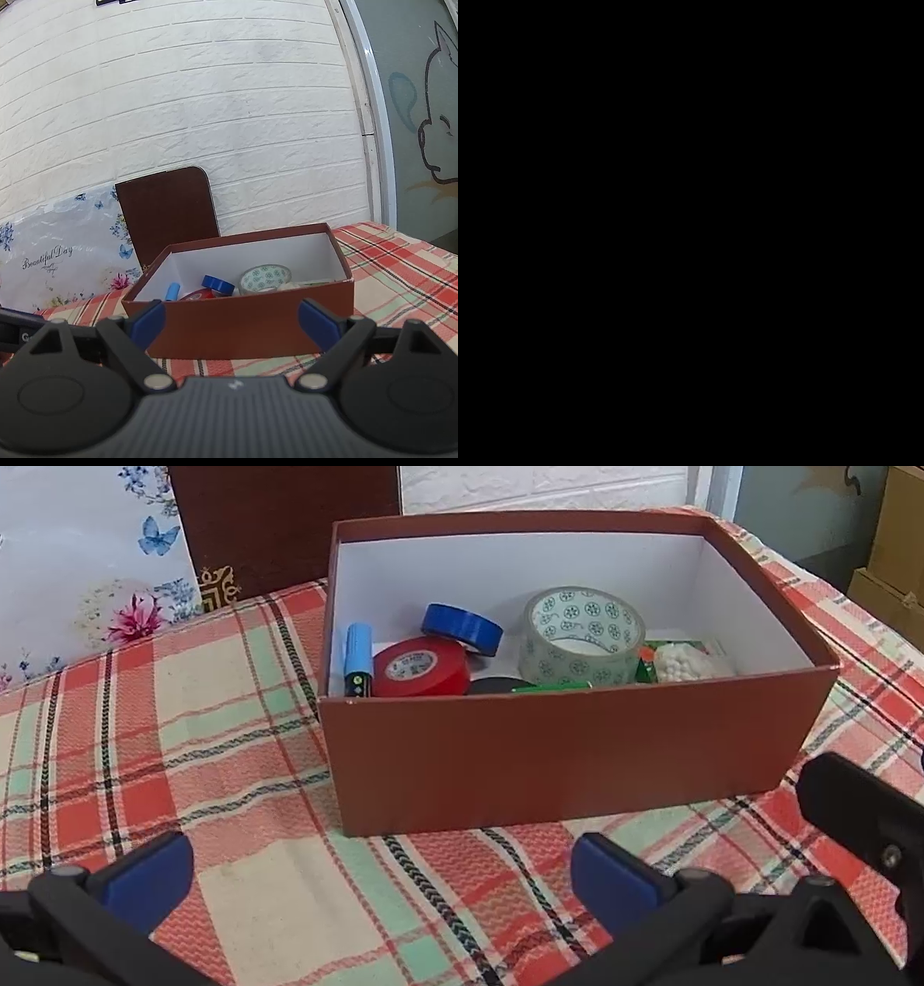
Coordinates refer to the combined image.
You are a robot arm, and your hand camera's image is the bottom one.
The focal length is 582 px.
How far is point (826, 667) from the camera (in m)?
0.235
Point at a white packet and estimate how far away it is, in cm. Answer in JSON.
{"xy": [681, 661], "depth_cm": 30.6}
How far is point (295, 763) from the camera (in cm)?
35.2
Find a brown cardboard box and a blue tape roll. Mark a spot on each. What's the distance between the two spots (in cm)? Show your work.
Brown cardboard box: at (573, 761), depth ≈ 26.9 cm
Blue tape roll: at (463, 628), depth ≈ 37.1 cm
Gap in the image plane ≈ 8.6 cm
Depth gap = 37.1 - 26.9 = 10.2 cm
Straight-line distance = √(gap in the image plane² + depth gap²) = √(8.6² + 10.2²) = 13.3 cm
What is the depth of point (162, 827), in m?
0.317
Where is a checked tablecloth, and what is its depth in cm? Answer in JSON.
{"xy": [84, 761], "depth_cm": 35.9}
